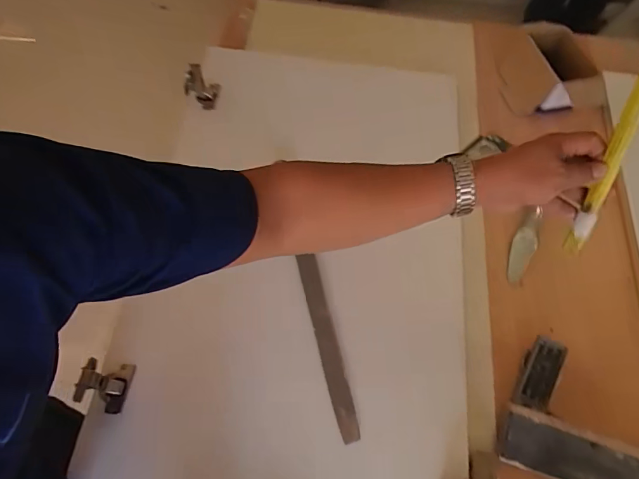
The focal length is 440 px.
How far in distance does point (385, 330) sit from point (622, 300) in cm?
37.1

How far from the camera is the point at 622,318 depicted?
0.64 m

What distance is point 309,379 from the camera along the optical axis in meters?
0.57

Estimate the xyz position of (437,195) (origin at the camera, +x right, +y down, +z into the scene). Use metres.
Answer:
(0.116, -0.043, 0.427)

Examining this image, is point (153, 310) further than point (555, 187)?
Yes

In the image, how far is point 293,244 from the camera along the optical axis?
0.41 metres

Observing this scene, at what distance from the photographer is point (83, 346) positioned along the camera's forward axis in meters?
0.56

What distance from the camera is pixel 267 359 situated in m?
0.57

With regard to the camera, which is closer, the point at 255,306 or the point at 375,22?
the point at 255,306

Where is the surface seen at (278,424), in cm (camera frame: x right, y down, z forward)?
(-5.3, 23.9, 56.2)

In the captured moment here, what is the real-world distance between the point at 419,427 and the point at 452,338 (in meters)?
0.12

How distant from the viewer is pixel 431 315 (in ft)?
1.78

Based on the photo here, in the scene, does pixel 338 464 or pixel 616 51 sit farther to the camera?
pixel 616 51

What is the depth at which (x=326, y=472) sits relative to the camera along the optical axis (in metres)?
0.54

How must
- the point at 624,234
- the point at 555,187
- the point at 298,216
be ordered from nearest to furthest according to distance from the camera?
the point at 298,216 < the point at 555,187 < the point at 624,234

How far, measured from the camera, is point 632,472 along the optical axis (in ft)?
1.72

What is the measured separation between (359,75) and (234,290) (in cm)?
46.1

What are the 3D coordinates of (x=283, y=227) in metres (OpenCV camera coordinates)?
(-0.033, -0.011, 0.391)

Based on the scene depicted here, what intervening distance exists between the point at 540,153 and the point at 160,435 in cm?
54.8

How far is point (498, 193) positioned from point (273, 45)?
767 mm

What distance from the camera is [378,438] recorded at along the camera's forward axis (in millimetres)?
545

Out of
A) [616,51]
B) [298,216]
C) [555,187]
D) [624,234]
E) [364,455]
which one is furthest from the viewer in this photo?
[616,51]

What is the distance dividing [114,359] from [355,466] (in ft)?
1.09
